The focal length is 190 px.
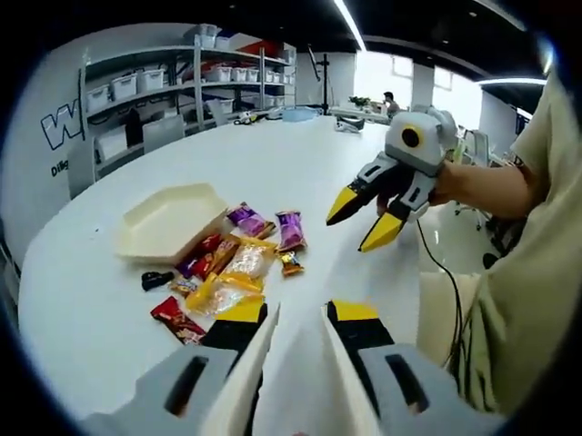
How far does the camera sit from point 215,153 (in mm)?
630

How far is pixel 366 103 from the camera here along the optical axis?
3.15 m

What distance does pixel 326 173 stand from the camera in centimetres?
45.8

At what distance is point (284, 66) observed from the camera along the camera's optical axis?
11.506 feet

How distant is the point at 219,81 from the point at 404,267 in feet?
9.97

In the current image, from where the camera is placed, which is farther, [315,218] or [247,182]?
[247,182]

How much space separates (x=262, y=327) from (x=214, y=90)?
350.0 centimetres

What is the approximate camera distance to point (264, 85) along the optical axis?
296.4cm

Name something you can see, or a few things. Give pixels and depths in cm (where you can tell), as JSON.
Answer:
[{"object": "red bar", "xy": [179, 320], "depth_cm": 14.7}, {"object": "round white counter", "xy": [82, 309]}, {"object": "shallow cream hexagonal tray", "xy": [168, 221], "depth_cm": 29.2}]

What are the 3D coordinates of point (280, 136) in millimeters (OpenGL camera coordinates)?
(-64, 366, -807)

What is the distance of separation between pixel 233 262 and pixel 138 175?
61.2cm

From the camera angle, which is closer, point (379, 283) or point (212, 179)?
point (379, 283)

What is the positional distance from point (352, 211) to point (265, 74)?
386.9cm

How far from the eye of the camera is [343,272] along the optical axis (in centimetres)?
22.1

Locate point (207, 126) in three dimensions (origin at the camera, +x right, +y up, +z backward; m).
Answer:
(-1.198, 1.258, -2.232)

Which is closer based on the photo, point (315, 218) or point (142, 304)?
point (142, 304)

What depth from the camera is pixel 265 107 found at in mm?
3350

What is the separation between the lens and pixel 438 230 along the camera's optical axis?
1572 millimetres
